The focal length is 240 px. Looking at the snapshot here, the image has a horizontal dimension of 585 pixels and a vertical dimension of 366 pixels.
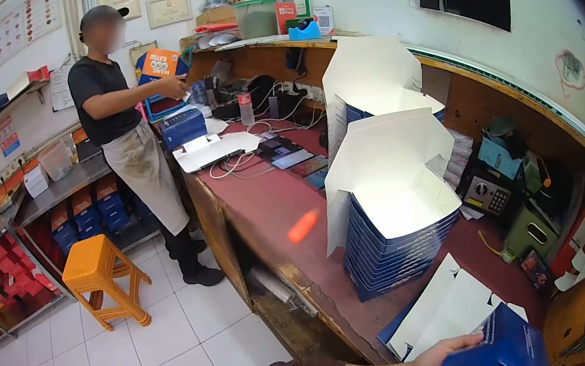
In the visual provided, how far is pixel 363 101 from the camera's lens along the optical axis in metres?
0.460

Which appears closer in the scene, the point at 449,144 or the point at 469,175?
the point at 449,144

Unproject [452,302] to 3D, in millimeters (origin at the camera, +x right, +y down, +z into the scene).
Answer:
(361, 243, 395)

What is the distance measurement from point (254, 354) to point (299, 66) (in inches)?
61.80

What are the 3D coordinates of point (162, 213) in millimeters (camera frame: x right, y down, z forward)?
(-633, 134, 1051)

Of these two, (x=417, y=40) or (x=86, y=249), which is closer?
(x=417, y=40)

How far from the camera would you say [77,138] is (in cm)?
129.5

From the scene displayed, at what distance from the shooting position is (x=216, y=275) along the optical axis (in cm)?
135.3

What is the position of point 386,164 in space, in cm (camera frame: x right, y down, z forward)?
(16.1, -3.4, 39.5)

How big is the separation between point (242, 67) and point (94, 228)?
169.4 cm

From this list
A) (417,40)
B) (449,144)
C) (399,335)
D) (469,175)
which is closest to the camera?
(399,335)

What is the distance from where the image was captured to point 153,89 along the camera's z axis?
29.11 inches

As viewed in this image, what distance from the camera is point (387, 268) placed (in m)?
0.376

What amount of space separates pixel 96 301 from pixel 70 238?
0.556 metres

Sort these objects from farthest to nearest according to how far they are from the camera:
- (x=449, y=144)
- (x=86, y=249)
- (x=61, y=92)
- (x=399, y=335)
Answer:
(x=61, y=92) → (x=86, y=249) → (x=449, y=144) → (x=399, y=335)

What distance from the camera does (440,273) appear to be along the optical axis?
1.440ft

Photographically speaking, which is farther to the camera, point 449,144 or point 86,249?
point 86,249

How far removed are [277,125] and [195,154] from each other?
1.358 feet

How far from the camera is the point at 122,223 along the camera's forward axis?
1.394m

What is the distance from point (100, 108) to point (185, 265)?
3.249 feet

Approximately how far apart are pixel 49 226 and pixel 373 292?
6.658 ft

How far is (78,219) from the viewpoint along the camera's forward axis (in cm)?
117.5

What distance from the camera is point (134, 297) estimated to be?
0.997 meters
